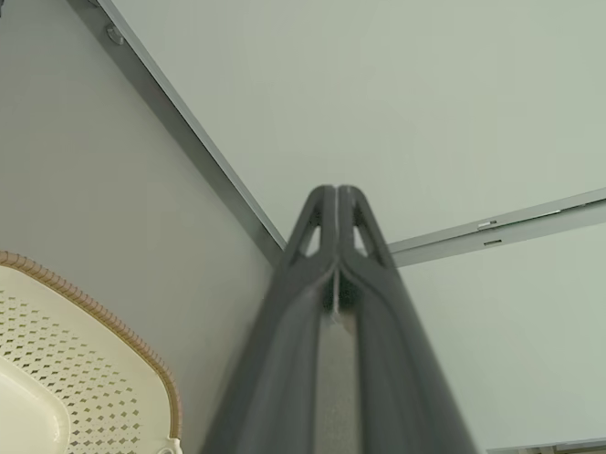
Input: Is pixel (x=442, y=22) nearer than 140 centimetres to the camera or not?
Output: yes
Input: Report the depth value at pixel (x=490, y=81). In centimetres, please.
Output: about 65.2 centimetres
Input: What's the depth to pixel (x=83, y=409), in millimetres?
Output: about 524 millimetres
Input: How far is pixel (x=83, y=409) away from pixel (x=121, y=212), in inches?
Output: about 10.8 inches
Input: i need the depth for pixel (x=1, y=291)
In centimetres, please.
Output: about 40.1 centimetres
